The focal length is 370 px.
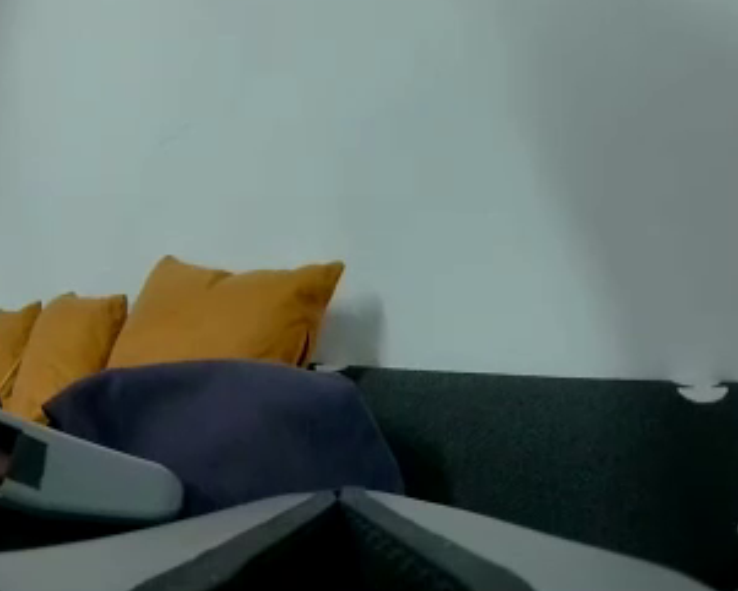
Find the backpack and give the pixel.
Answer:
(214, 413)

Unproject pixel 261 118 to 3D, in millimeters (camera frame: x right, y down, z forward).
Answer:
(-140, -236, 454)

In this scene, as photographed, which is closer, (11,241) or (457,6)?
(457,6)

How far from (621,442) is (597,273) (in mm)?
154

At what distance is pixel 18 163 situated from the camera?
94.9cm

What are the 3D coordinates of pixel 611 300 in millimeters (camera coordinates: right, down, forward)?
(229, 3, 319)

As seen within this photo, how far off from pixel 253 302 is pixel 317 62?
0.967 feet

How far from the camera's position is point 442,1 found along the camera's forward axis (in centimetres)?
32.4

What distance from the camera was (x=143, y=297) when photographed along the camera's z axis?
0.52 metres

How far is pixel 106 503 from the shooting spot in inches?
4.18

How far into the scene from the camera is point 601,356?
33.2cm

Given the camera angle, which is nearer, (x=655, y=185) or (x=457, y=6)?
(x=655, y=185)

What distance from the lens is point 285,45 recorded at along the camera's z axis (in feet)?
1.35

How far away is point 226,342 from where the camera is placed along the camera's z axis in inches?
13.89

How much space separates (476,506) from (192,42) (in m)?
0.73

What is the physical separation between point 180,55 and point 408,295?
1.716 ft

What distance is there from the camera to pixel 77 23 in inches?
24.75

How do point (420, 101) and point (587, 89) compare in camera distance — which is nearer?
point (587, 89)
